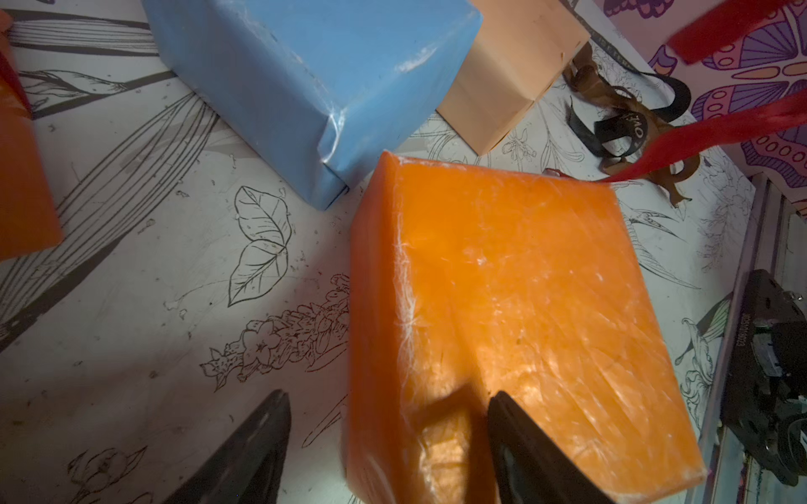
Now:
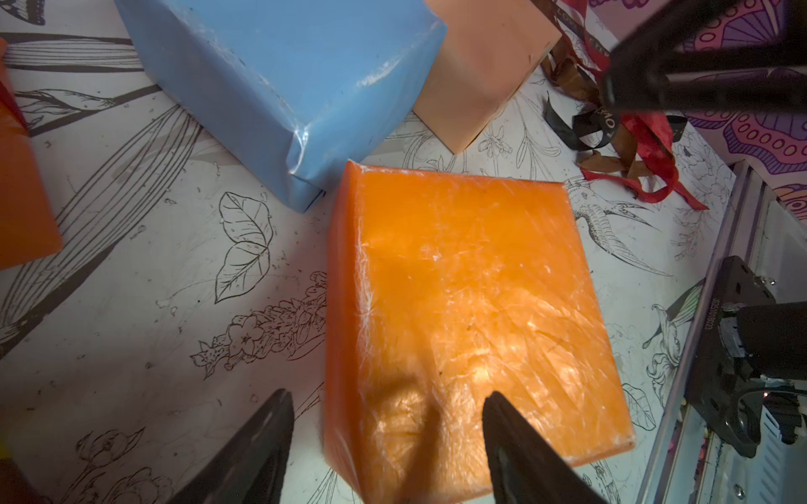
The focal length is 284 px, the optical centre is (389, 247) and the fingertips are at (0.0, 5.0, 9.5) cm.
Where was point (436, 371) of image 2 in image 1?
[485, 390]
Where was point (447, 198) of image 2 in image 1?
[491, 196]
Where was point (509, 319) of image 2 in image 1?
[560, 333]
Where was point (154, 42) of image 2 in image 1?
[174, 21]
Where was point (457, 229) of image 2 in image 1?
[503, 230]
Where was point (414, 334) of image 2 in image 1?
[460, 348]
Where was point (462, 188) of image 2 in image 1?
[506, 185]
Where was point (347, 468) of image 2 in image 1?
[382, 501]
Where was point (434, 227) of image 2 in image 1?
[478, 227]
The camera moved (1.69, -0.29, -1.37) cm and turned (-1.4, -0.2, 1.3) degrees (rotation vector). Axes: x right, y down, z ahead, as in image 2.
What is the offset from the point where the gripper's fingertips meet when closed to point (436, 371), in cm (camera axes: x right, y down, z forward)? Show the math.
Match in image 1: (485, 390)
Lens distortion: small
Without the rotation = (485, 390) rotated by (1.4, 0.2, -1.3) degrees = (488, 379)
Disparity in x = 488 − 436 = 52 px
Pixels from centre = 488 − 389 = 99 px
Depth = (focal length × move right − pixels from centre × move ahead) ÷ disparity = (284 × 1.69 − 99 × (-1.37)) ÷ 52 = (479.96 − (-135.63)) ÷ 52 = 615.59 ÷ 52 = 11.8 cm
Right of the camera ≈ 2.0 cm
Down from the camera ≈ 4.8 cm
From the fingertips = (right, down, depth) − fingertips = (2.0, 4.8, 11.8) − (0.0, 5.0, 9.5) = (2.0, -0.2, 2.3) cm
If I closed now, would that point be between the fingertips? no
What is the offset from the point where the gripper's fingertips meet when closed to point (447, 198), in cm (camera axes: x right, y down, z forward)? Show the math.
Match in image 1: (491, 196)
Lens distortion: small
Without the rotation = (491, 196) rotated by (1.4, 0.2, -1.3) degrees = (491, 186)
Disparity in x = 491 − 447 = 44 px
Pixels from centre = 491 − 389 = 102 px
Depth = (focal length × move right − pixels from centre × move ahead) ÷ disparity = (284 × 1.69 − 102 × (-1.37)) ÷ 44 = (479.96 − (-139.74)) ÷ 44 = 619.7 ÷ 44 = 14.1 cm
Right of the camera = (x − centre x) × depth ÷ focal length = (447 − 389) × 14.1 ÷ 284 = 2.9 cm
Down from the camera = (y − centre y) × depth ÷ focal length = (198 − 247) × 14.1 ÷ 284 = -2.4 cm
From the fingertips = (right, down, depth) − fingertips = (2.9, -2.4, 14.1) − (0.0, 5.0, 9.5) = (2.9, -7.4, 4.6) cm
If I closed now, would that point be between the fingertips? no
